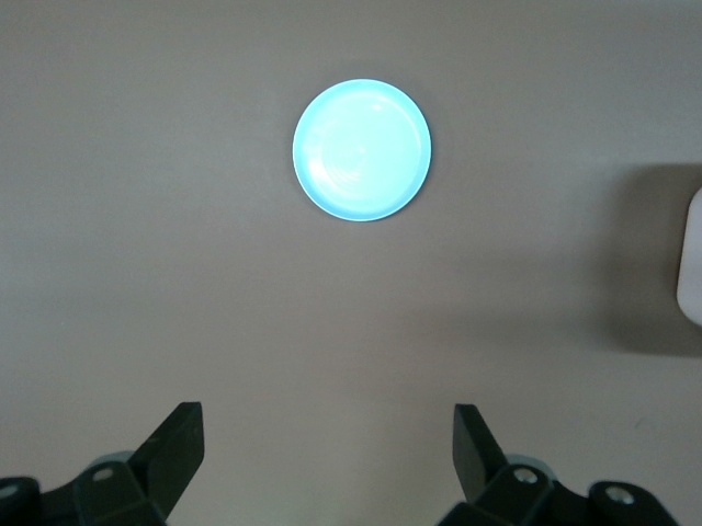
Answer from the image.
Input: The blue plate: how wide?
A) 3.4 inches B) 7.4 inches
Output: B) 7.4 inches
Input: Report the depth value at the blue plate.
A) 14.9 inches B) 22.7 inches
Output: B) 22.7 inches
